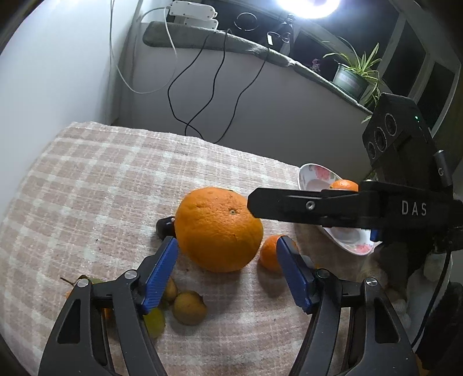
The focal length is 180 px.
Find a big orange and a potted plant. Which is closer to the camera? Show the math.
Big orange: at (218, 228), depth ≈ 11.9 cm
Potted plant: at (352, 78), depth ≈ 44.6 cm
Comparison: 11.9 < 44.6
Closer: big orange
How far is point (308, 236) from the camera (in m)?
0.216
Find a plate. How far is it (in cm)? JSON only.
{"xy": [311, 176], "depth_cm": 27.4}
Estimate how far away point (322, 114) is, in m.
0.518
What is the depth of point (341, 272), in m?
0.189
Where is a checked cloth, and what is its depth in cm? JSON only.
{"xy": [101, 179], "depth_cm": 16.6}
